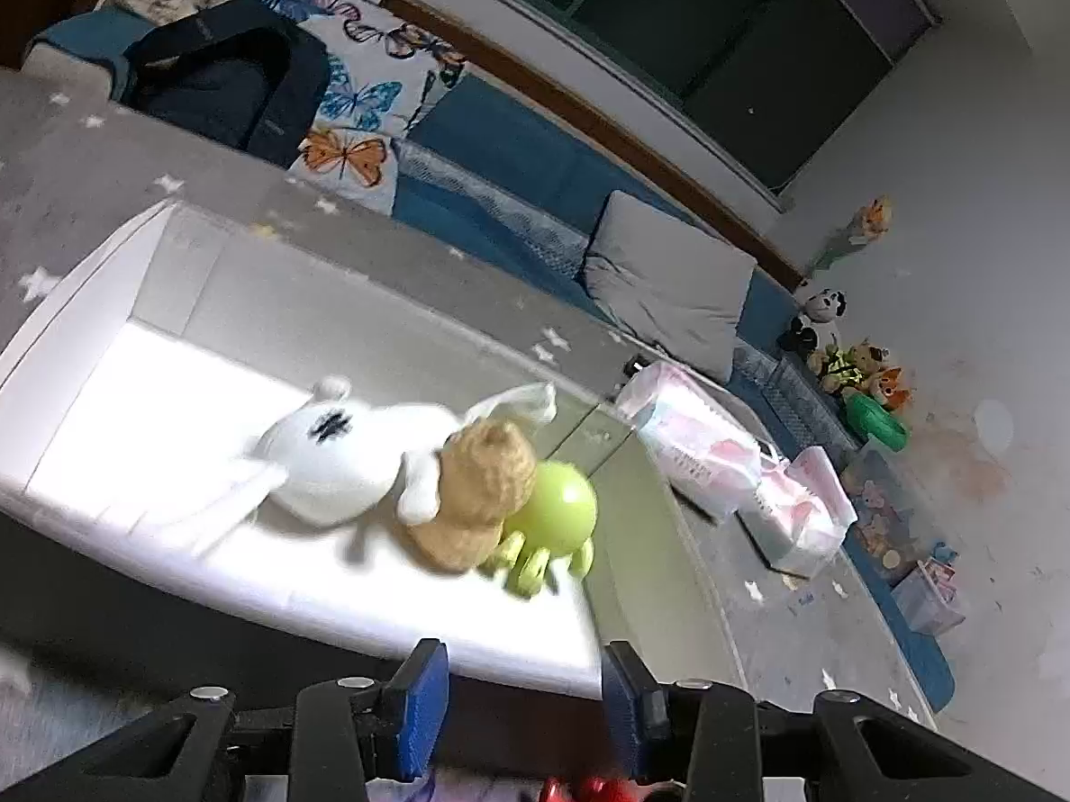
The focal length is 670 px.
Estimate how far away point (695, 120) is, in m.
2.584
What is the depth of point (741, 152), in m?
2.736
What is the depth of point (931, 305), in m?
2.139
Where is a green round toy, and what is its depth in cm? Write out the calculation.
Pixel: (555, 526)
Opposite edges: (519, 594), (586, 477)
Size in pixels = √((586 − 519)² + (594 − 477)²) = 135 px
Real size ≈ 6.7 cm
Distance from the camera = focal length × real size ÷ size in pixels = 670 × 6.7 ÷ 135 = 33.3 cm
